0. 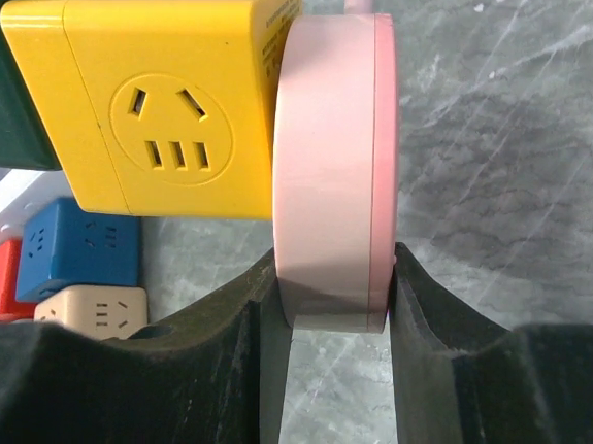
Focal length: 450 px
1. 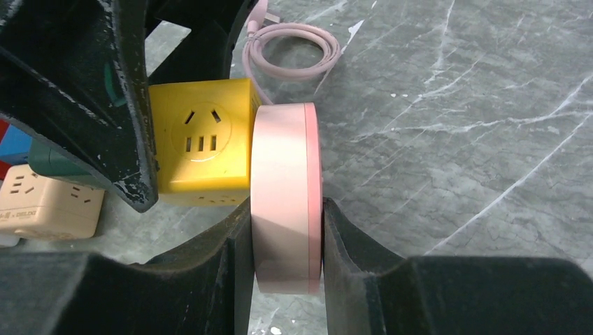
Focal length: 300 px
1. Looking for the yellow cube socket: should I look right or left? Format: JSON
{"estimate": "left"}
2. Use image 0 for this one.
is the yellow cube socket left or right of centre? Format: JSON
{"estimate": "left"}
